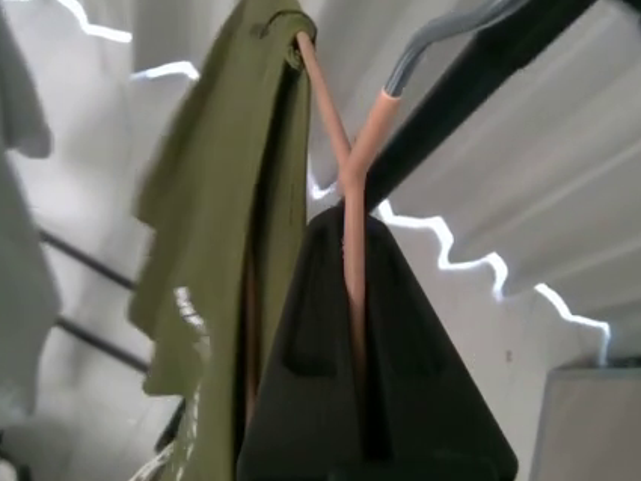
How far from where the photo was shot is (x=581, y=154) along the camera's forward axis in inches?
37.27

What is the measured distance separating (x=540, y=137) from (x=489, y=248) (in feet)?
1.441

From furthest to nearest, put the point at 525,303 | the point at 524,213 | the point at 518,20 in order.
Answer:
the point at 525,303, the point at 524,213, the point at 518,20

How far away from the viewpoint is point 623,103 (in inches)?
32.45

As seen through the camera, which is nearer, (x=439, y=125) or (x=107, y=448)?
(x=439, y=125)

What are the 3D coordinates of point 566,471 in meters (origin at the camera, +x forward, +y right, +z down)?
(1.222, 0.605, 0.570)

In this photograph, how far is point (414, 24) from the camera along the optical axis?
33.81 inches

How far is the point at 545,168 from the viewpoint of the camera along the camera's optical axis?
101.6cm

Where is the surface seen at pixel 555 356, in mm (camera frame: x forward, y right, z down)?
(1481, 699, 347)

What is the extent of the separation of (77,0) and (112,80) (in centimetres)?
21.3

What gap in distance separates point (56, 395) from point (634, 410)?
1309 mm

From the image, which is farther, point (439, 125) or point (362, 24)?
point (362, 24)

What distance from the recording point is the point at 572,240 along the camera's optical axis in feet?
3.778

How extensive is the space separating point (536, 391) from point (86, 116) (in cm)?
144.5

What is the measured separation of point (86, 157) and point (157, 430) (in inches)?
27.03

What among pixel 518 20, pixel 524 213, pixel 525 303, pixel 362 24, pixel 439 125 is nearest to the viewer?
pixel 518 20

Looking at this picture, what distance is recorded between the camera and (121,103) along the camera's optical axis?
1298 millimetres

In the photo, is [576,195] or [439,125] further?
[576,195]

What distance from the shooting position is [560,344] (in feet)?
4.936

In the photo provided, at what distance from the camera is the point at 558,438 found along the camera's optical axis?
1296mm

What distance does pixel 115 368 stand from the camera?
106.6 centimetres

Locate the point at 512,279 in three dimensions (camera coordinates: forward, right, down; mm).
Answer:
(1417, 544, 113)

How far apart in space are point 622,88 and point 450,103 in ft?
2.482
